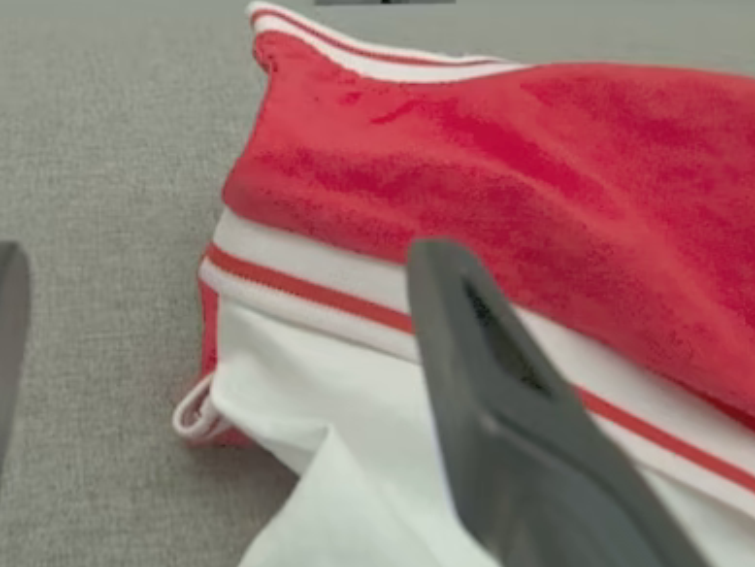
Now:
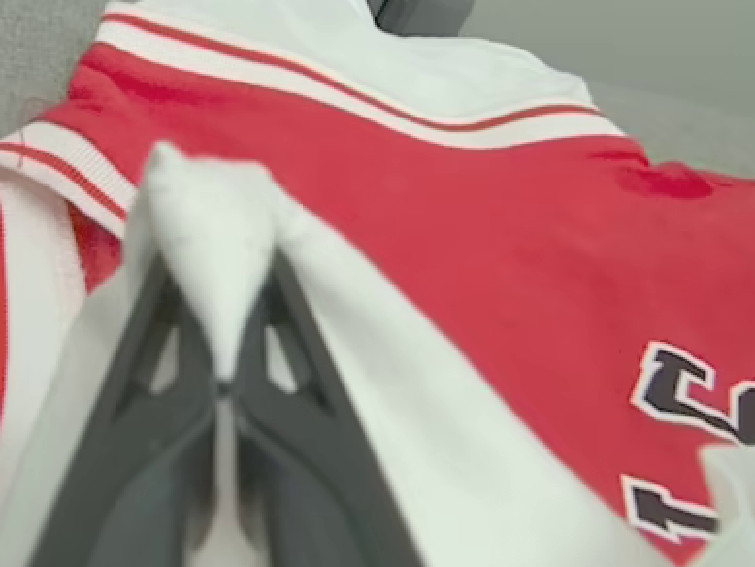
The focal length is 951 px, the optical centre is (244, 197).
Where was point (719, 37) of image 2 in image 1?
out of view
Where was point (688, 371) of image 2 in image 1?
hidden
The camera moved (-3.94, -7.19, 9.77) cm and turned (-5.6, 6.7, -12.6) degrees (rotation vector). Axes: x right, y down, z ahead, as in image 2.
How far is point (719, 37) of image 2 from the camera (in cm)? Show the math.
Match in image 1: out of view, so can't triangulate
Estimated depth: about 70.3 cm
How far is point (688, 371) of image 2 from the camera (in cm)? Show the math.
Match in image 1: hidden, so can't triangulate
Estimated depth: about 21.8 cm
